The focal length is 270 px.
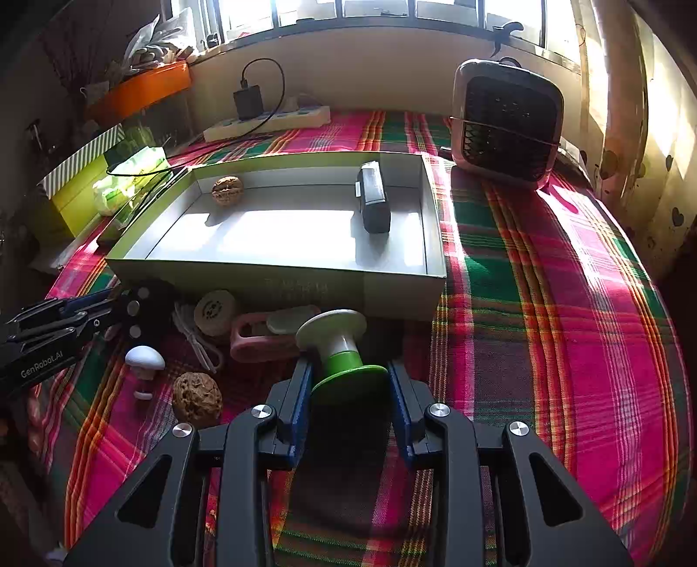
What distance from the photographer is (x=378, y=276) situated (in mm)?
121

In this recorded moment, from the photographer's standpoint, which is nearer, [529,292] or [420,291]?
[420,291]

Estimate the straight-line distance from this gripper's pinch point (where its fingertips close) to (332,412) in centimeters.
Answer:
2.4

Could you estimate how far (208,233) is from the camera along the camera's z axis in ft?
0.689

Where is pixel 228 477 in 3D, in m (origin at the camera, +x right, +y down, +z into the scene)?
(-0.029, 0.046, 0.050)

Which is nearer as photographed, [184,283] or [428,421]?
[428,421]

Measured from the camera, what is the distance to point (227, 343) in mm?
140

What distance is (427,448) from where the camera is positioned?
67 millimetres

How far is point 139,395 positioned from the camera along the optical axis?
11.3cm

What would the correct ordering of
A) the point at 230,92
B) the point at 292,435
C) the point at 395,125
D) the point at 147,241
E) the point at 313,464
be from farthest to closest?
the point at 230,92, the point at 395,125, the point at 147,241, the point at 313,464, the point at 292,435

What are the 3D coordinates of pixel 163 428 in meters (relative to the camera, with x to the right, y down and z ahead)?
(-0.102, 0.076, 0.109)

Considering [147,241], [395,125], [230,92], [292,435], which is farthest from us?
[230,92]

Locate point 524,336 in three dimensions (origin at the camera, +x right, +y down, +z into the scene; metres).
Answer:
(0.105, 0.026, 0.131)

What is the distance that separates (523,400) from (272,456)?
0.122 metres

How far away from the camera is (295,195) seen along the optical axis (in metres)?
0.234

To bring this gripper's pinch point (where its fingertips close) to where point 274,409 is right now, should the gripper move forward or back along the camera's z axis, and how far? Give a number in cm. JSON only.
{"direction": "back", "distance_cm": 4.9}

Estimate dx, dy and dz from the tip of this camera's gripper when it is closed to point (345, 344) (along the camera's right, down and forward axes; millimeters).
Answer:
(-2, -14, -15)

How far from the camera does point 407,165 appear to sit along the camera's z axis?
0.214 meters

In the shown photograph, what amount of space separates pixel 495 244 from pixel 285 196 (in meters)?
0.186

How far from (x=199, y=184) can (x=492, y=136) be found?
0.318m

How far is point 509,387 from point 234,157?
41.7 centimetres

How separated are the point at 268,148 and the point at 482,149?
0.925 feet

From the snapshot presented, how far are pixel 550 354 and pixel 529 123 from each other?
21.3 cm

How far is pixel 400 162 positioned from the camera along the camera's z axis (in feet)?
0.698

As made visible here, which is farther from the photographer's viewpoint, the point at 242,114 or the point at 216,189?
the point at 242,114

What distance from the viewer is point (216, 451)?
63 mm

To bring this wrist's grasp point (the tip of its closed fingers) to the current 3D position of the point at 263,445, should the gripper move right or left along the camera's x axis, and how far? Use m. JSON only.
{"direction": "left", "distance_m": 0.026}
